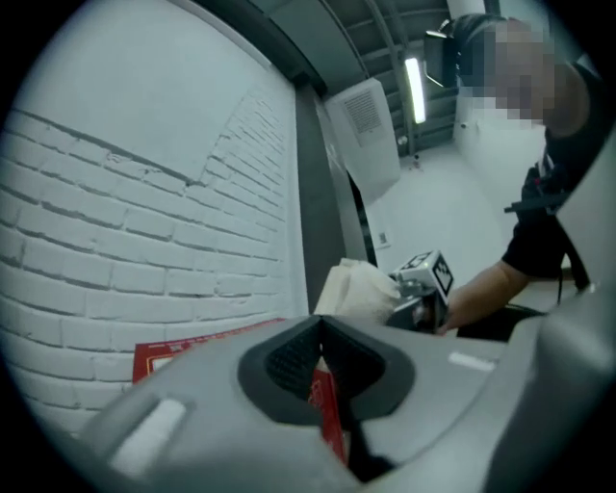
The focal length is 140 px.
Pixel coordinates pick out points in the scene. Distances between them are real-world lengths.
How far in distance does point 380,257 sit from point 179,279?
303.3 cm

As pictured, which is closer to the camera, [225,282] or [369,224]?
[225,282]

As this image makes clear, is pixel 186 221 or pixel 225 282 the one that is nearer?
pixel 186 221

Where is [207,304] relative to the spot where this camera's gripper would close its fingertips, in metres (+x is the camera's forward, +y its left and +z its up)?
(0.197, 0.276, -0.100)

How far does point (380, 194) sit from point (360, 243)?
2.700 meters

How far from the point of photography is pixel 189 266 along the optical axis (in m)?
0.294

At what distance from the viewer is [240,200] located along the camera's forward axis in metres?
0.471

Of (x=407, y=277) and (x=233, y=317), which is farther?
(x=233, y=317)

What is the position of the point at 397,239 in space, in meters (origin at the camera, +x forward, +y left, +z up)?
(2.617, -1.661, 0.107)

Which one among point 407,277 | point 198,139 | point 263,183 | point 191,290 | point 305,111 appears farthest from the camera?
point 305,111

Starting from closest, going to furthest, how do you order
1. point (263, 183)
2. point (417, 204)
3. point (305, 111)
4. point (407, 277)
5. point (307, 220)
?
point (407, 277)
point (263, 183)
point (307, 220)
point (305, 111)
point (417, 204)

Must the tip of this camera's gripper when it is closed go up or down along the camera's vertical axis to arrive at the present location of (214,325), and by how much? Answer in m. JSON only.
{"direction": "down", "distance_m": 0.158}

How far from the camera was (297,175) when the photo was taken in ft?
2.586

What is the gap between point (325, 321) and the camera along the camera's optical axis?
10.0cm

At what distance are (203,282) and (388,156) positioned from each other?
2967 mm

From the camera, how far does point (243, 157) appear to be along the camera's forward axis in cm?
51.4

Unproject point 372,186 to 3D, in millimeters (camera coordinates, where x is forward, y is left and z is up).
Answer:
(3010, -1366, 1323)

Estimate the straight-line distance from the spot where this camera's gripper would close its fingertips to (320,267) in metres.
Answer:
0.480

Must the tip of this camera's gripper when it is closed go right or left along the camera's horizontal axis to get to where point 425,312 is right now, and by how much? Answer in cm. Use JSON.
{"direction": "right", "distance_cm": 13.6}

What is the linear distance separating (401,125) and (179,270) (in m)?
3.298

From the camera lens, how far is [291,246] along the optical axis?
639mm

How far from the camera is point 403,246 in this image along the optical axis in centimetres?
252.6

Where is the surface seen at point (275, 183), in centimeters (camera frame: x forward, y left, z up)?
(65.9, 17.8, 29.7)

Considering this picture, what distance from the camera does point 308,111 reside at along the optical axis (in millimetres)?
936

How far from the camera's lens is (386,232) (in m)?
2.758

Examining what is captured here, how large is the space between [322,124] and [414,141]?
261.3cm

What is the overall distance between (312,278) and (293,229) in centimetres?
24.2
